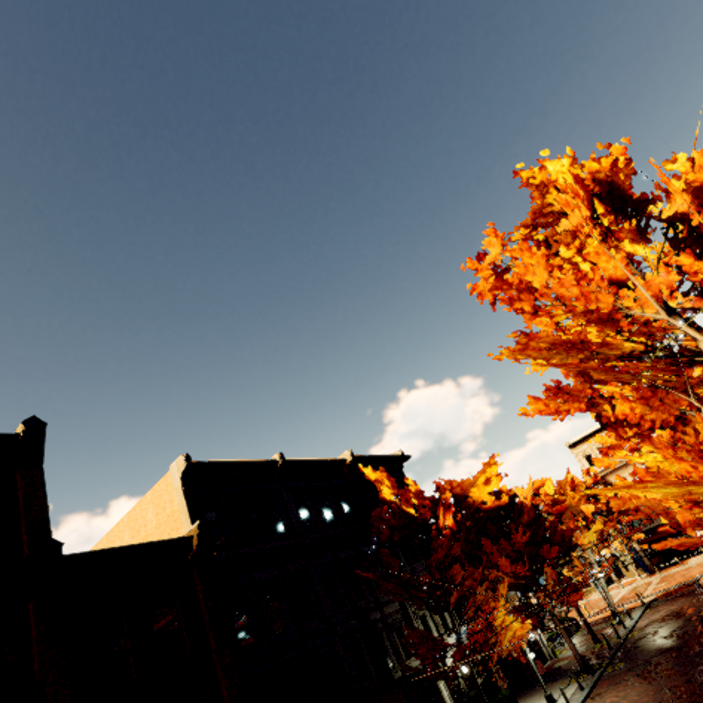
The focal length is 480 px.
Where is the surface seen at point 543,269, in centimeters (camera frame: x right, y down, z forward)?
(279, -116, 718)

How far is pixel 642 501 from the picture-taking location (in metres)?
6.66

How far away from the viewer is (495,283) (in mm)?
7327

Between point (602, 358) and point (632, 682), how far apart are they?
2036 cm

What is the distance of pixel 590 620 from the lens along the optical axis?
35595 mm

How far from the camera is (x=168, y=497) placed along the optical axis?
741 inches

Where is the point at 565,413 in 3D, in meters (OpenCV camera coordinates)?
(2.73, 0.83, 6.13)

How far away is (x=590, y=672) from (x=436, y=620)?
7.72m

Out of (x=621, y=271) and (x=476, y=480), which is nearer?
(x=621, y=271)

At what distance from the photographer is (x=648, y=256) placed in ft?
22.4

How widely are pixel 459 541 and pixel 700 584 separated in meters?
24.2

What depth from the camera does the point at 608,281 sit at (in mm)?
6637

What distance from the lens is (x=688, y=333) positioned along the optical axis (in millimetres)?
6792

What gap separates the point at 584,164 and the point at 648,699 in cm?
2035

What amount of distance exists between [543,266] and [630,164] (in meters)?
8.64

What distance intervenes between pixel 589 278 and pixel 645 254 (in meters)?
0.87

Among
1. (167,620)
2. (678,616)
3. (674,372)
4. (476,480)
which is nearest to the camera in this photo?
(674,372)

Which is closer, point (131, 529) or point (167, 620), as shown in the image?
point (167, 620)

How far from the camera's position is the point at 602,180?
6.70 metres

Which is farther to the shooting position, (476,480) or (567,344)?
(476,480)

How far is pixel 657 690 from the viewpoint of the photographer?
17593 mm

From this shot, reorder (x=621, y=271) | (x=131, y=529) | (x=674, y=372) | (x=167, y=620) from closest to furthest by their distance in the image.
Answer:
(x=674, y=372) → (x=621, y=271) → (x=167, y=620) → (x=131, y=529)

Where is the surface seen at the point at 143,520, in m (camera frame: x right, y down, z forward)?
(-9.05, 7.40, 19.79)
